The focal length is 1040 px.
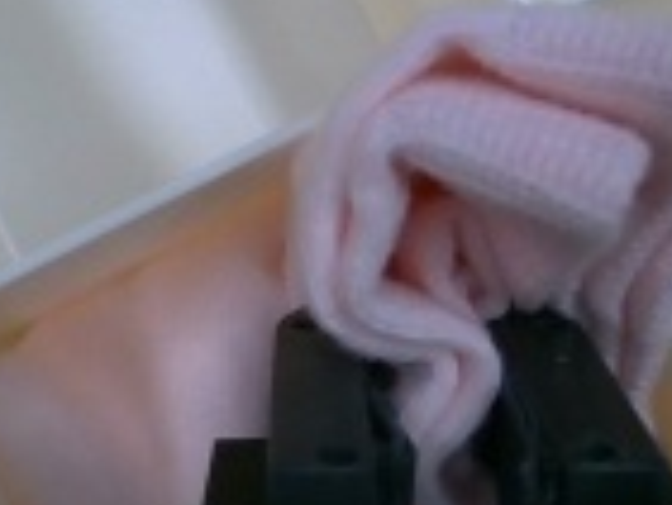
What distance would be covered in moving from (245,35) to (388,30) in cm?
1.9

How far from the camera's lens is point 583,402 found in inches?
3.10

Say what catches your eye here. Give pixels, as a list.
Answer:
- bunched pink cloth (517, 207)
- divider (88, 245)

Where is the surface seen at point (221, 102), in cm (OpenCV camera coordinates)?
(-1.5, -2.0, 13.7)

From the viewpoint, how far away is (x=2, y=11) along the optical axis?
136 mm

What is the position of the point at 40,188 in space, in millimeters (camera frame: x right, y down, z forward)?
(-38, -8, 135)

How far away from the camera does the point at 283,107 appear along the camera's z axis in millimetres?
138

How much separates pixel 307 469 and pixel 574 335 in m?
0.030

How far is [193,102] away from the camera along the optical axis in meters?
0.137

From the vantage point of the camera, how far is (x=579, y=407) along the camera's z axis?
0.078 metres

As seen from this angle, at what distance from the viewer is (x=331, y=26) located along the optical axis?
0.139m

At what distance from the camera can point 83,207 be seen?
135mm

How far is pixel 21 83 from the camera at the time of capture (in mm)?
135
